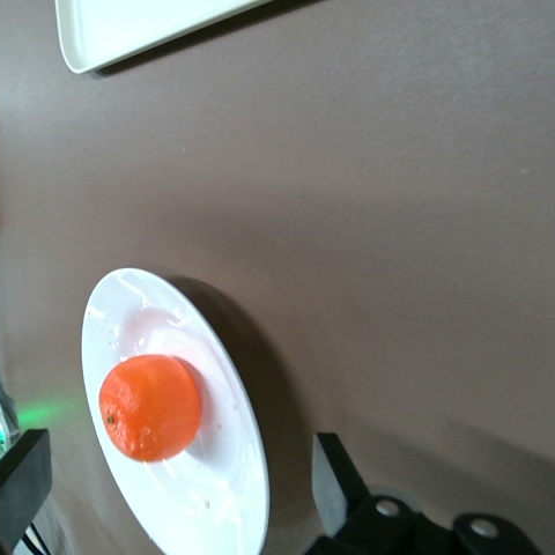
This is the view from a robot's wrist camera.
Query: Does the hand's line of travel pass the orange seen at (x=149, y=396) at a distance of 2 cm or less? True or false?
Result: false
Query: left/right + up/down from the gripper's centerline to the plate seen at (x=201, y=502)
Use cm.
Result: right by 0.2 cm; down by 12.6 cm
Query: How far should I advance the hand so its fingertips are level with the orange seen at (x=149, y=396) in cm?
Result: 12.4 cm
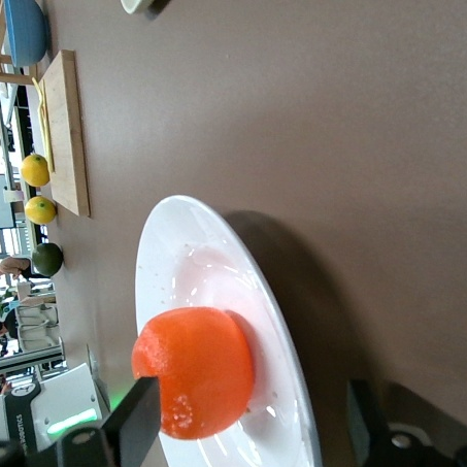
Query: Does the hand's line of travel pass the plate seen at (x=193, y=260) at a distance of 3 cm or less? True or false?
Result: false
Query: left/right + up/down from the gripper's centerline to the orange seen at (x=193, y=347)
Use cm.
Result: left by 3.5 cm; up by 0.4 cm
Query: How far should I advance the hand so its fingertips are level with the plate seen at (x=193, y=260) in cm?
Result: 9.7 cm
